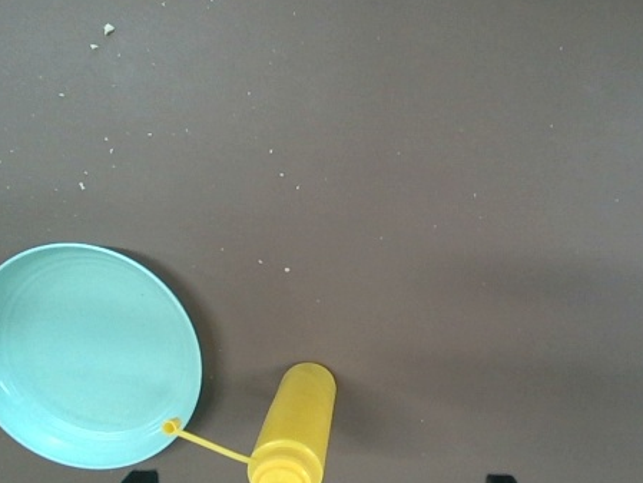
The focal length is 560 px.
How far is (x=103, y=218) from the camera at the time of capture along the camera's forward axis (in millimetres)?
472

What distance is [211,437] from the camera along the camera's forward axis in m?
0.495

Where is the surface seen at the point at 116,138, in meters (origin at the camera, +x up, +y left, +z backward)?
(0.081, 0.162, -0.461)

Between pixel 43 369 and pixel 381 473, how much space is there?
31.2 centimetres

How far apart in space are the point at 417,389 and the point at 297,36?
30.1cm

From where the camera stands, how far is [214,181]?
45.8 centimetres

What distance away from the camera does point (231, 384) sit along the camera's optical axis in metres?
0.485

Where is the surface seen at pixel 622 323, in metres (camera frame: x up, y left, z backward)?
(-0.068, -0.251, -0.439)

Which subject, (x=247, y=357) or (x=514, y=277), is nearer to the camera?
(x=514, y=277)

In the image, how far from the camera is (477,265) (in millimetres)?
445

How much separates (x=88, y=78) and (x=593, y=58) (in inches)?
15.32

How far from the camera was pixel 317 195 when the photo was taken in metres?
0.451

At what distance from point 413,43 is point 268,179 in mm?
152

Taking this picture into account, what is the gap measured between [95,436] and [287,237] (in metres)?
0.251

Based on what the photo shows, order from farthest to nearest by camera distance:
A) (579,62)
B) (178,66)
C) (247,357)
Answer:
(247,357) → (178,66) → (579,62)

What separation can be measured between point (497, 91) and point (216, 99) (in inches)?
8.54

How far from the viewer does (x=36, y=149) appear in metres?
0.470

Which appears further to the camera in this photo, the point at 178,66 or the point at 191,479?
the point at 191,479

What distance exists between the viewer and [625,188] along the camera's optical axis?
16.70 inches

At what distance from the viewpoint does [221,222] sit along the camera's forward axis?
0.463 metres

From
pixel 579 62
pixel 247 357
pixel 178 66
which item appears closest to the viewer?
pixel 579 62

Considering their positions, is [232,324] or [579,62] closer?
[579,62]

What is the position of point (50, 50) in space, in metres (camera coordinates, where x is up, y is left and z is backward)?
(0.146, 0.208, -0.456)
